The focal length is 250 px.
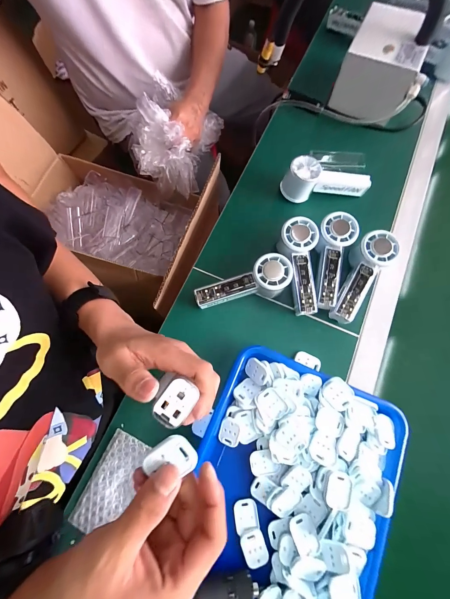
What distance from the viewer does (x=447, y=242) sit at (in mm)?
1940

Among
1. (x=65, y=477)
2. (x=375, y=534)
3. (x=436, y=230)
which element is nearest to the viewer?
(x=375, y=534)

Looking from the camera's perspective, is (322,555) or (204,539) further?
(322,555)

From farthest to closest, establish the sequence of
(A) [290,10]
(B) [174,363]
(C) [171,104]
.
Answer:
(C) [171,104] → (A) [290,10] → (B) [174,363]

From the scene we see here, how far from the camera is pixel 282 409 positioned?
343 mm

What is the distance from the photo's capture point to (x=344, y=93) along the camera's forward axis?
1.605 ft

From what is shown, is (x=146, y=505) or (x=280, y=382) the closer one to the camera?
(x=146, y=505)

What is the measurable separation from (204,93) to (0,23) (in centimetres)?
50.6

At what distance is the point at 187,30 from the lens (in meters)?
0.612

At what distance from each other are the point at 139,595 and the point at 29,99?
1.101 meters

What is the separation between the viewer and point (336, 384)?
1.147 feet

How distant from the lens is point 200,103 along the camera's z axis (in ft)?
1.908

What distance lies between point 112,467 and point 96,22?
2.749ft

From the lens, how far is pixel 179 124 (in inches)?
21.24

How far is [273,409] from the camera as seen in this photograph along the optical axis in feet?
1.132

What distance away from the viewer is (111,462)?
1.178 feet

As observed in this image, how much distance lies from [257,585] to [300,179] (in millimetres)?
564

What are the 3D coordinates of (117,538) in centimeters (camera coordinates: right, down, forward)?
(-6.9, 15.5, 16.6)

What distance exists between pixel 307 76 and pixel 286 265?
478mm

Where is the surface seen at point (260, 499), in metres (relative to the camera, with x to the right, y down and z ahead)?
(0.047, 0.265, 0.338)

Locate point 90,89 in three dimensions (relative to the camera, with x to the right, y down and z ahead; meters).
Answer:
(-0.353, -0.551, 0.659)

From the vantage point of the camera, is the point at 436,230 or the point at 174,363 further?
the point at 436,230

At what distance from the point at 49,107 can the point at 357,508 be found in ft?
4.069
